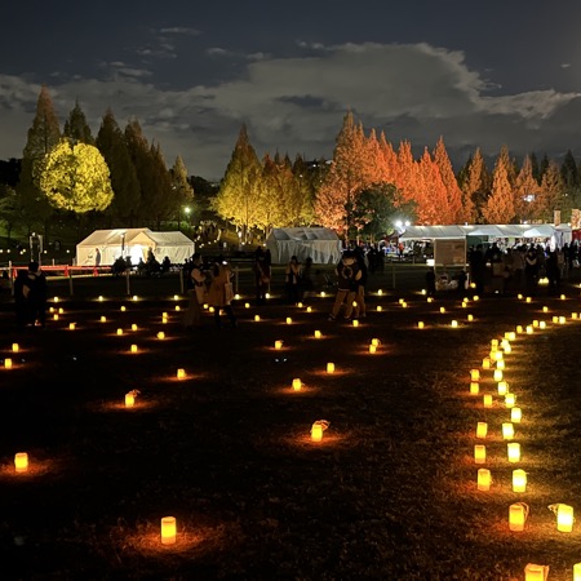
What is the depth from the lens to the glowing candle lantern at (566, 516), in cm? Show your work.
Edge pixels: (564, 504), (564, 532)
True size across the line of sight ≈ 20.1 cm
Apparent size = 532 - 504 = 28 px
Focal length ≈ 750 px
Distance from the camera = focal length * true size / apparent size = 750 * 20.1 / 28 = 538.4 cm
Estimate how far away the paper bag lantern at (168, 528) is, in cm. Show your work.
Edge pixels: (169, 516), (169, 544)
True size across the line of sight ≈ 19.5 cm
Apparent size = 544 - 516 = 28 px
Distance from the camera = focal length * true size / apparent size = 750 * 19.5 / 28 = 522.3 cm
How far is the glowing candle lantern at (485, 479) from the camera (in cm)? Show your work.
Edge pixels: (484, 468), (484, 491)
True size across the line of sight ≈ 19.1 cm
Apparent size = 491 - 468 = 23 px
Distance from the camera = focal length * true size / apparent size = 750 * 19.1 / 23 = 622.8 cm
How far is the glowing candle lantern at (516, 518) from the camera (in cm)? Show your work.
Edge pixels: (517, 502), (517, 531)
True size across the line of sight ≈ 20.7 cm
Apparent size = 531 - 502 = 29 px
Distance from the camera = focal length * true size / apparent size = 750 * 20.7 / 29 = 535.3 cm
